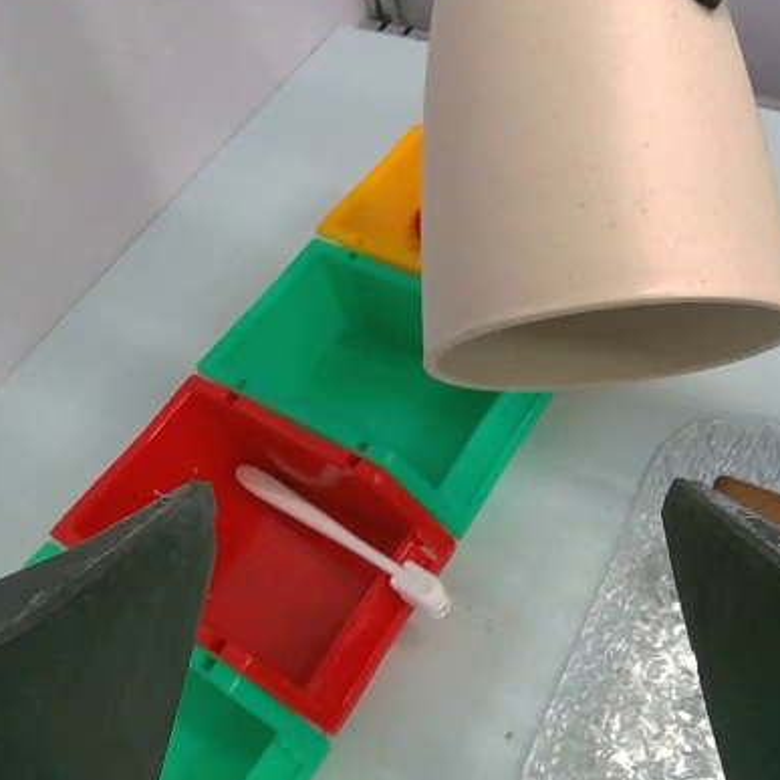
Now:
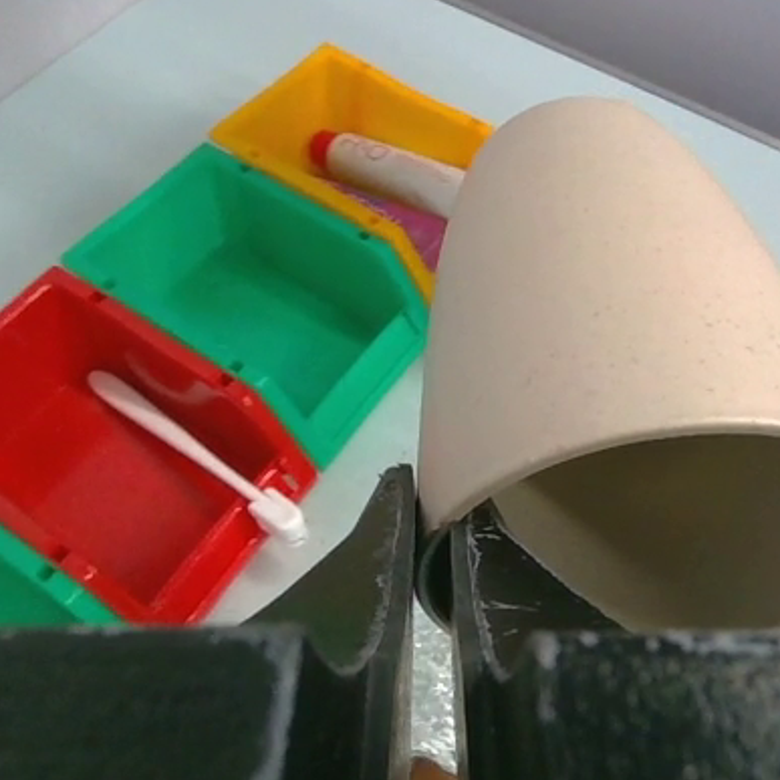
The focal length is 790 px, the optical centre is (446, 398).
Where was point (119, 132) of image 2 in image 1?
[243, 241]
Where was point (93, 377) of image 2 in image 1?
[240, 473]
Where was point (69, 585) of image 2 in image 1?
[230, 674]
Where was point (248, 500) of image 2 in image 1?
[389, 575]
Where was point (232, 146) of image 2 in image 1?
[339, 237]
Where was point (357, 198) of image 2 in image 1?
hidden
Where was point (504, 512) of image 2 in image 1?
moved
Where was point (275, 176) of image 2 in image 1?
[381, 259]
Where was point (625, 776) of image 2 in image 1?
on the gripper
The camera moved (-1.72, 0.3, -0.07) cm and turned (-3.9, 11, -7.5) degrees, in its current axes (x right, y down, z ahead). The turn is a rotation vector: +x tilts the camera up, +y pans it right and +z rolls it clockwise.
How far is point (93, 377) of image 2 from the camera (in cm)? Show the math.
In image 1: (240, 473)
Lens distortion: small
Without the rotation = (240, 473) rotated by (3.9, -11, 7.5) degrees = (63, 383)
Parallax in x = 63 - 93 = -30 px
Pixels from centre = 63 - 446 = -383 px
Depth = (focal length × move right - pixels from centre × move ahead) / parallax = (790 × (-1.72) - (-383) × (-0.07)) / (-30) = (-1358.8 - 26.81) / (-30) = -1385.61 / (-30) = 46.2 cm
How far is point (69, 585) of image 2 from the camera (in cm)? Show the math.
In image 1: (230, 674)
Lens distortion: small
Without the rotation = (230, 674) rotated by (3.9, -11, 7.5) degrees = (29, 592)
Parallax in x = 29 - 69 = -40 px
Pixels from centre = 29 - 446 = -417 px
Depth = (focal length × move right - pixels from centre × move ahead) / parallax = (790 × (-1.72) - (-417) × (-0.07)) / (-40) = (-1358.8 - 29.19) / (-40) = -1387.99 / (-40) = 34.7 cm
